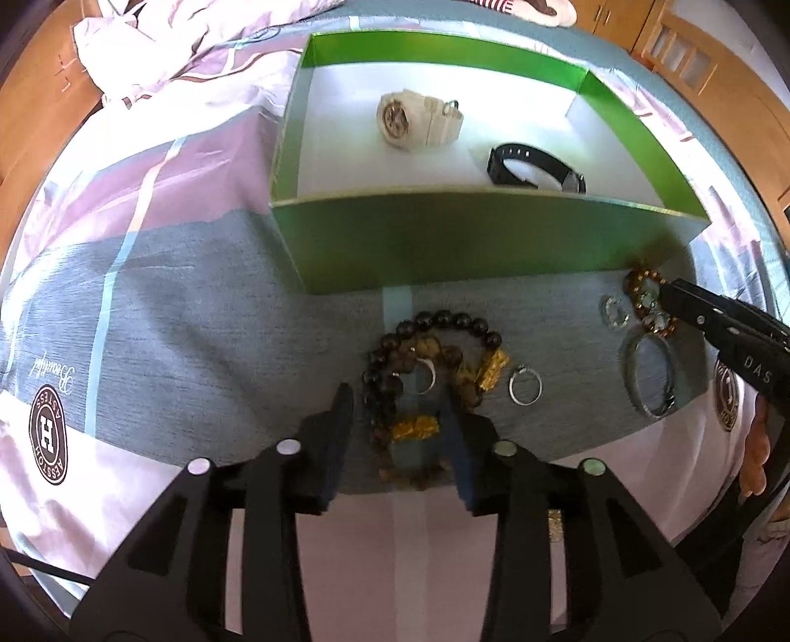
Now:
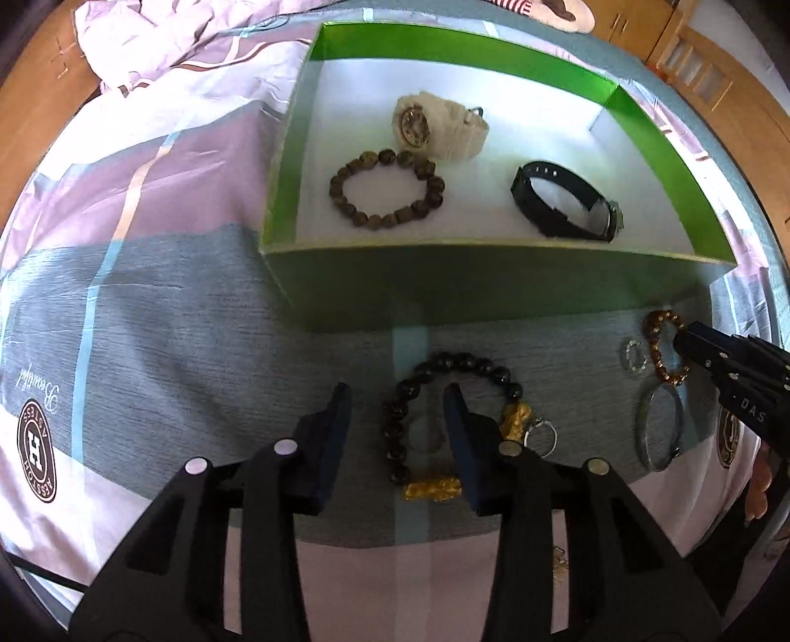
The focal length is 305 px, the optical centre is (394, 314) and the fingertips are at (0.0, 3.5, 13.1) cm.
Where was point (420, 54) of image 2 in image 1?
[403, 56]
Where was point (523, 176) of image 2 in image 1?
[497, 157]
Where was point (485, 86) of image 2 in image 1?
[463, 82]
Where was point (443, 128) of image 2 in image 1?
[420, 119]
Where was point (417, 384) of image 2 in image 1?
[399, 339]
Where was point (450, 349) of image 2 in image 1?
[432, 306]
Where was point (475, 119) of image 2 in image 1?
[451, 110]
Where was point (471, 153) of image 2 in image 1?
[447, 140]
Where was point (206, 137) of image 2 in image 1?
[211, 140]
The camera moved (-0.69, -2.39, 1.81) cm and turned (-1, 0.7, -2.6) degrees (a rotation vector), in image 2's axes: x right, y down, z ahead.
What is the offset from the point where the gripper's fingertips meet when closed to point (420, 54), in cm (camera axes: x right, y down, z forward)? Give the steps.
Match in image 1: (403, 56)
Lens distortion: too large to triangulate
Depth ≈ 16.8 cm
Right of the camera ≈ 2.0 cm
Down from the camera ≈ -19.9 cm
From the fingertips = (right, down, depth) − fingertips = (2.0, -19.9, 16.8) − (0.0, 3.5, 13.1) = (2.0, -23.4, 3.7) cm
Between the fingers? no
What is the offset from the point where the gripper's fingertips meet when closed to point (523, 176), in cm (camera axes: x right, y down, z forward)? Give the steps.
Match in image 1: (497, 157)
Lens distortion: too large to triangulate
Depth ≈ 16.1 cm
Right of the camera ≈ 7.9 cm
Down from the camera ≈ -8.5 cm
From the fingertips = (right, down, depth) − fingertips = (7.9, -8.5, 16.1) − (0.0, 3.5, 13.1) = (7.9, -12.0, 3.0) cm
Between the fingers? no
